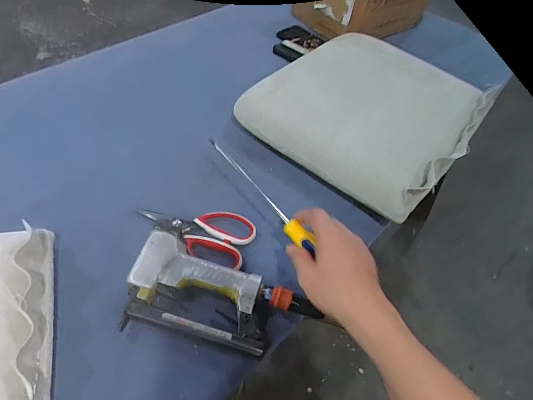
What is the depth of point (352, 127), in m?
0.678
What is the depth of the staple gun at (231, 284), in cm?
47.0
